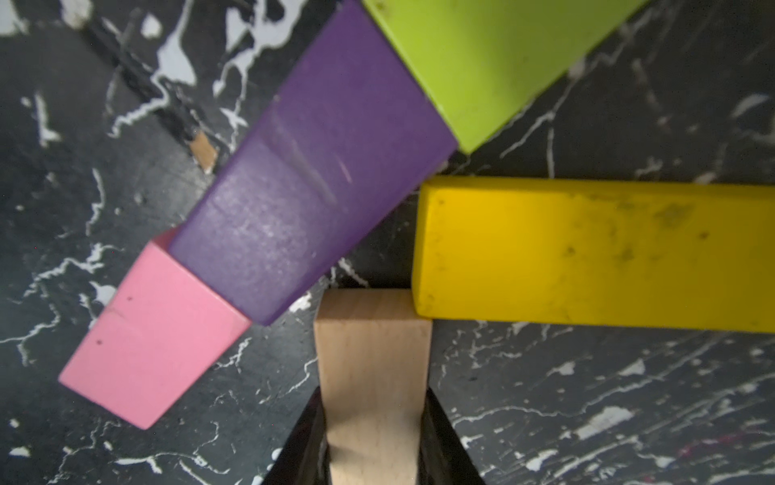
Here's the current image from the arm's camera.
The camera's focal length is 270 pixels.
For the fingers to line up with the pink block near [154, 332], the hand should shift 58 millimeters left.
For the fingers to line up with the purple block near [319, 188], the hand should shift 12 millimeters left.
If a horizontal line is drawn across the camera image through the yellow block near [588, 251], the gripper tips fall below it.
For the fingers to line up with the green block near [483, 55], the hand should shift 17 millimeters right.
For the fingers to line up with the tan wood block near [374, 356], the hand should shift 1 millimeter left.
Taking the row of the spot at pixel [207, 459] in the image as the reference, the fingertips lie above it.
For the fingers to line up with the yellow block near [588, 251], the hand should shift 45 millimeters right.
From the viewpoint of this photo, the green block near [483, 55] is 45 millimeters away.
